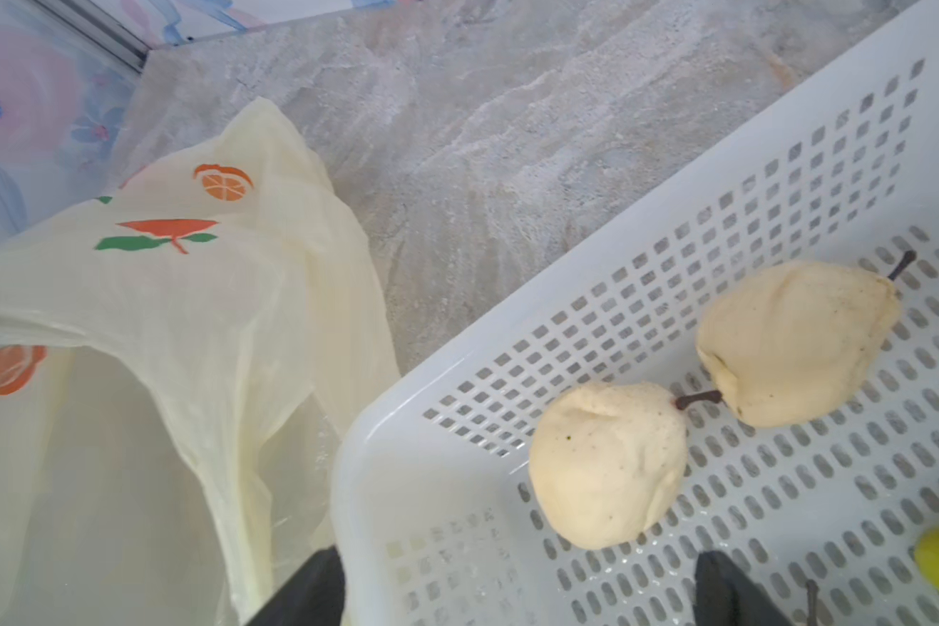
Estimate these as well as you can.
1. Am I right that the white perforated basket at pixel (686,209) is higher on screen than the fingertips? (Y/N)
Y.
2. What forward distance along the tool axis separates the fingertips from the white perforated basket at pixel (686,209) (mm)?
About 139mm along the axis.
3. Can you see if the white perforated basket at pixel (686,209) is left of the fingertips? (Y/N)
N
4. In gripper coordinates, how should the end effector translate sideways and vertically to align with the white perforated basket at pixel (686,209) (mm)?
Shift 68mm right and 30mm up.
